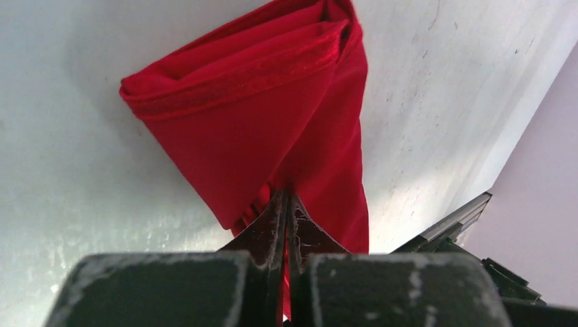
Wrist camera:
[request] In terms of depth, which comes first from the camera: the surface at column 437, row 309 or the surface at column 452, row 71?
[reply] The surface at column 437, row 309
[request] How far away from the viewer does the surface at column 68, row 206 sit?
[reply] 0.090m
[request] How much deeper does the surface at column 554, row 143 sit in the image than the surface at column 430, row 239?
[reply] 0.144m
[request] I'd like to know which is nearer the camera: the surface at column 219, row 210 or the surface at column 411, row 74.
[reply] The surface at column 219, row 210
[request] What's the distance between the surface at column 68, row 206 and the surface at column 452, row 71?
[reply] 0.263m
